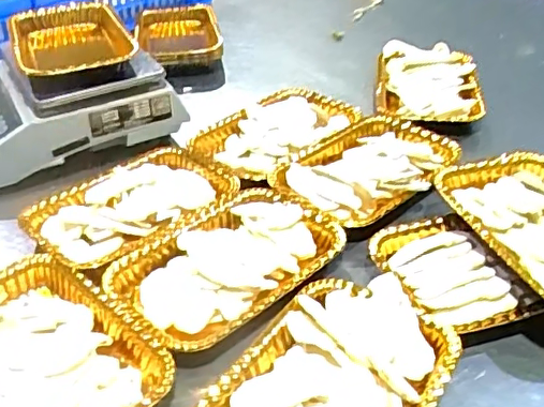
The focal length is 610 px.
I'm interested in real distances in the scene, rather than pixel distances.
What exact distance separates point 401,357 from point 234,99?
1.798 ft

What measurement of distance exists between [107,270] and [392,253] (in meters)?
0.24

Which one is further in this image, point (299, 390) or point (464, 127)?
point (464, 127)

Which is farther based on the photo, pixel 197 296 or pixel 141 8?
pixel 141 8

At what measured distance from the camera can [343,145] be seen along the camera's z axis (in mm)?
670

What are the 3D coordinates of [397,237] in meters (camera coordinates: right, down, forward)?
(0.109, 0.029, 0.532)

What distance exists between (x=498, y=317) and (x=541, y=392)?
2.21 inches

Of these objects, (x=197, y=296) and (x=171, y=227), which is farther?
(x=171, y=227)

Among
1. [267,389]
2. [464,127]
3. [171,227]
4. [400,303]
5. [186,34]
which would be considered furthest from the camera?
[186,34]

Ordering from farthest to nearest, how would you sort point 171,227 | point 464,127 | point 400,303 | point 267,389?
point 464,127 > point 171,227 > point 400,303 > point 267,389

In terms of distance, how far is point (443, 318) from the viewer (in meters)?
0.45

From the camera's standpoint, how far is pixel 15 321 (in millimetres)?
439

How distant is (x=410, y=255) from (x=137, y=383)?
0.805 ft

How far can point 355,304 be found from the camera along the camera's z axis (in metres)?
0.45

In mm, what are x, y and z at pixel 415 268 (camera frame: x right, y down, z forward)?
(116, 52, 497)

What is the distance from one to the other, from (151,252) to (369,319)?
187 mm

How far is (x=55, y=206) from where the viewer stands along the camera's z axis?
56.0 cm

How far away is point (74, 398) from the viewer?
1.258 ft

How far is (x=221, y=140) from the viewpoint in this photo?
70.0 centimetres

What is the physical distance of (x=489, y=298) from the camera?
464 millimetres

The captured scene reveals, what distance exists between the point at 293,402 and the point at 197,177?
0.28 m

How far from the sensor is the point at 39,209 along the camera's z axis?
21.74 inches

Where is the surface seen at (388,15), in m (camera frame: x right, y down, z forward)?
(0.205, -0.331, 1.078)
